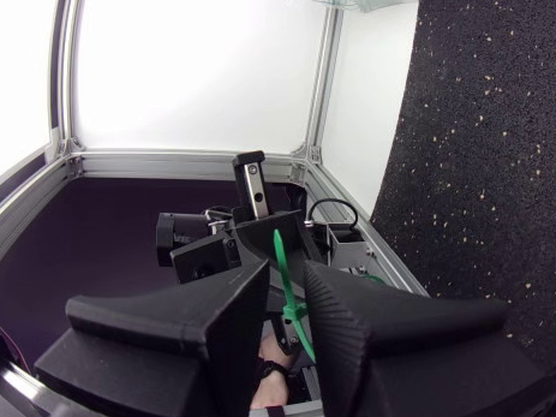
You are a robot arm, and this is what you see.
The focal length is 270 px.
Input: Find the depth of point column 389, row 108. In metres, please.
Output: 0.438 m
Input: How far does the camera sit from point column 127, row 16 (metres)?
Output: 0.514 m
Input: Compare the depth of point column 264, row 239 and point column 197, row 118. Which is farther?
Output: point column 197, row 118
